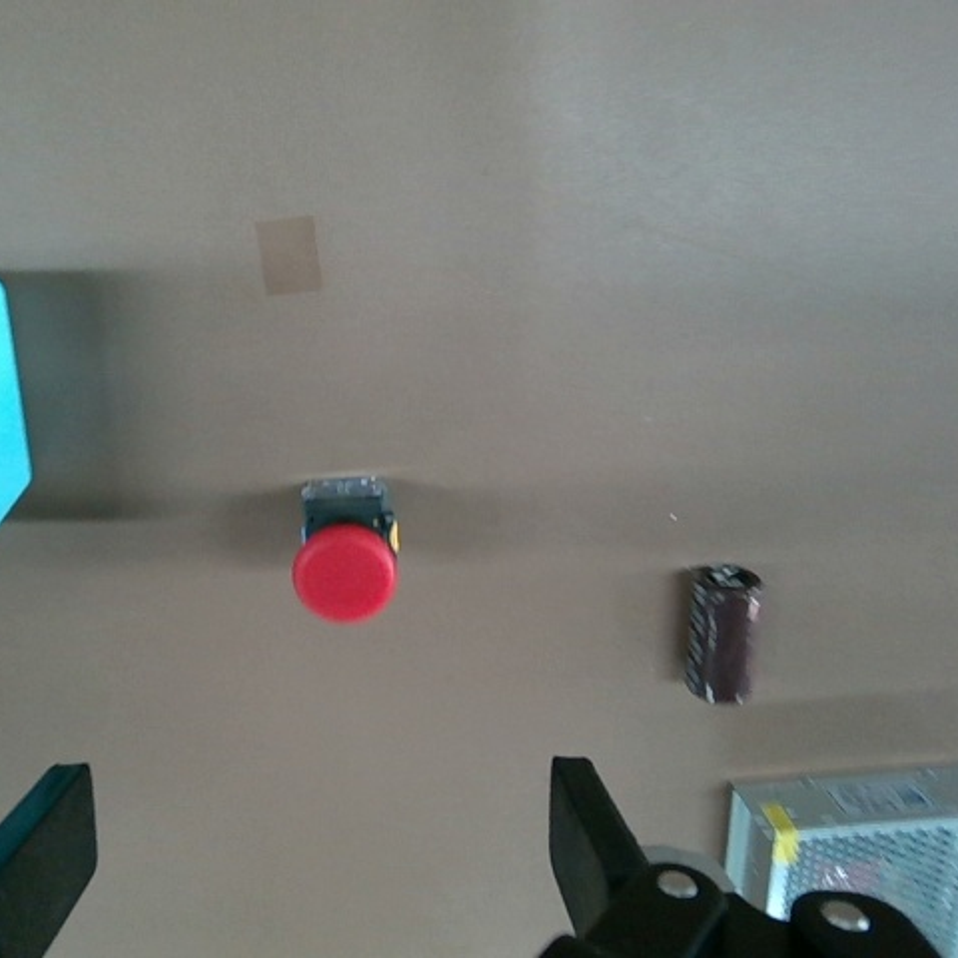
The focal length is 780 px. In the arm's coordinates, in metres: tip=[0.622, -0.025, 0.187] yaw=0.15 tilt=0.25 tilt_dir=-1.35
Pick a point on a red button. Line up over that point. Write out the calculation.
Red button: at (344, 567)
Spot straight below the gripper: (339, 532)
Offset right in the image ≈ 0.001 m
Offset up in the image ≈ -0.013 m
Image right, in the arm's axes = (cos(yaw), sin(yaw)) = (cos(0.15), sin(0.15)) = (0.989, 0.149)
Image up, in the arm's axes = (-sin(yaw), cos(yaw)) = (-0.149, 0.989)
Move = offset right * image right + offset up * image up = 0.001 * (0.989, 0.149) + (-0.013) * (-0.149, 0.989) = (0.003, -0.013) m
New position = tip + move = (0.622, -0.025) + (0.003, -0.013) = (0.625, -0.038) m
Distance to move = sqrt(0.003^2 + (-0.013)^2) = 0.013 m
Lined up before the move (within 0.02 m)? 0.013 < 0.02, so yes
